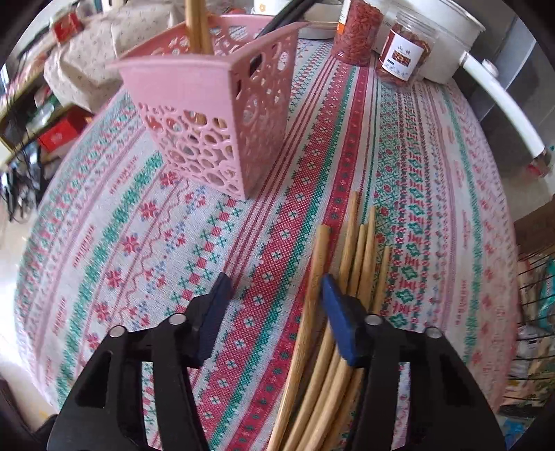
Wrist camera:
**Question:** checking depth order, pixel (238, 188) or pixel (142, 166) nearer the camera?
**Answer:** pixel (238, 188)

**Question:** From where the camera stands, is pixel (274, 140) or pixel (221, 332) closer?
**Answer:** pixel (221, 332)

**Question:** Relative to the camera, is pixel (283, 398) farther off than pixel (190, 198)?
**Answer:** no

**Question:** At what distance from the camera does pixel (305, 273) appear?
**Answer:** about 127 mm

